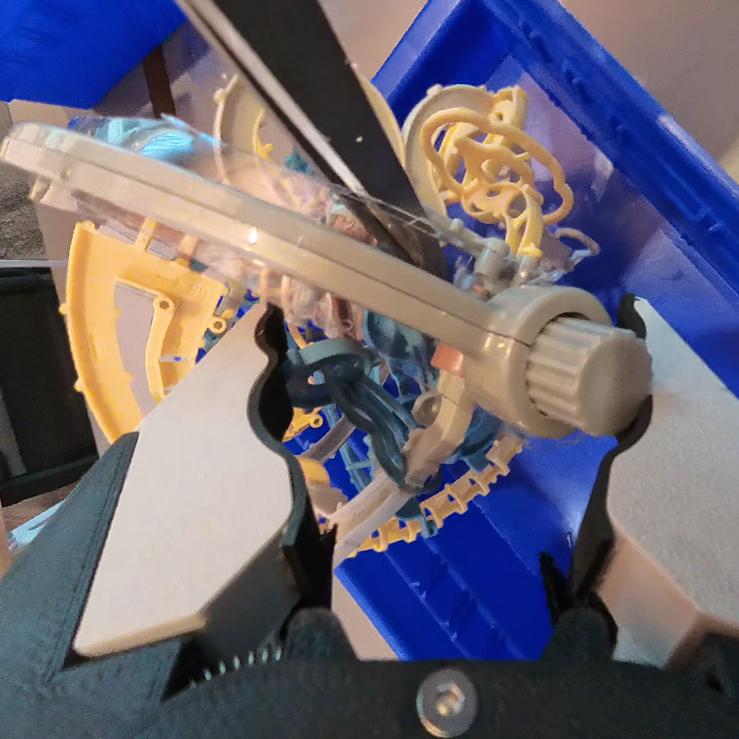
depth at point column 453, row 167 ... 0.155 metres
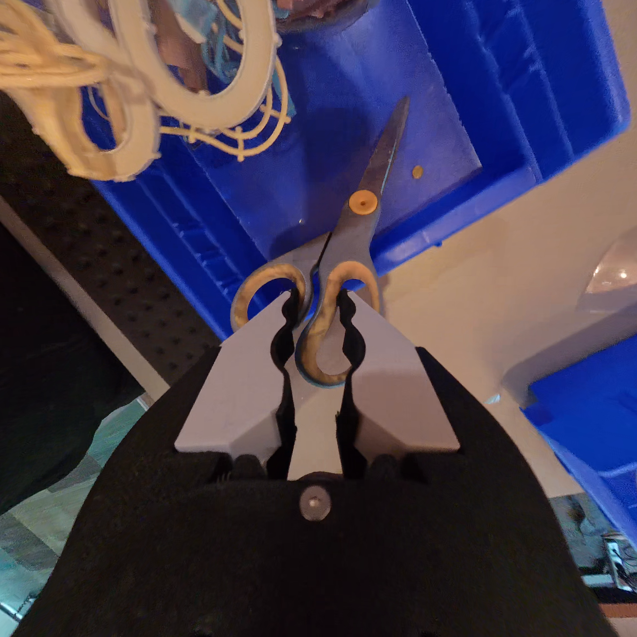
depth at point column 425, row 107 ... 0.188 metres
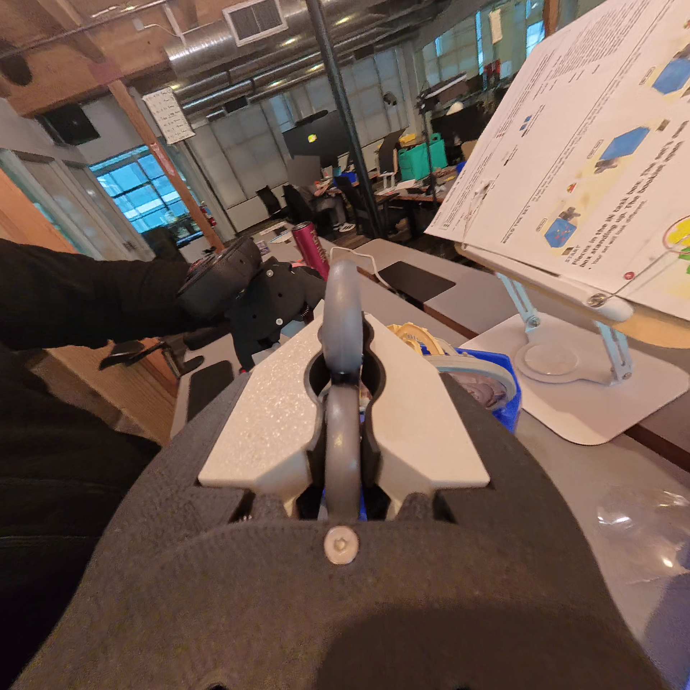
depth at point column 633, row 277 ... 0.225 metres
